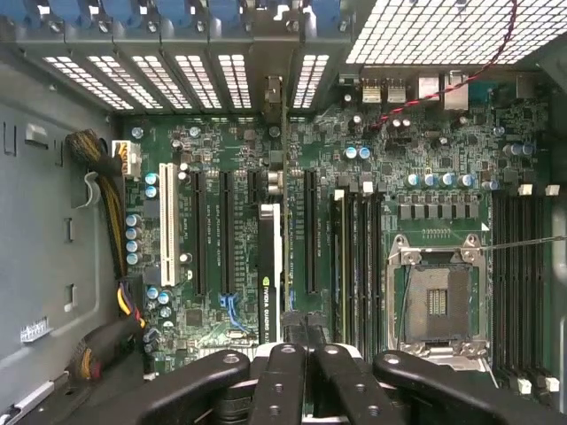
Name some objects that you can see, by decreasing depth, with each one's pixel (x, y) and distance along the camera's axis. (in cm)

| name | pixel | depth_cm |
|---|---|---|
| green motherboard | [370, 211] | 25.9 |
| blue wire | [231, 311] | 24.9 |
| black cable bundle | [98, 349] | 18.9 |
| black cable bundle | [85, 147] | 18.8 |

